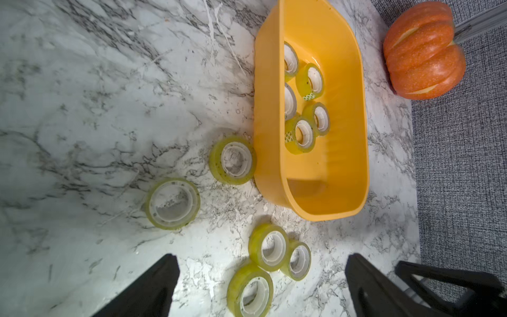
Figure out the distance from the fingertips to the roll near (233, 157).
10.6 centimetres
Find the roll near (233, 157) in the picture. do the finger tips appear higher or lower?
lower
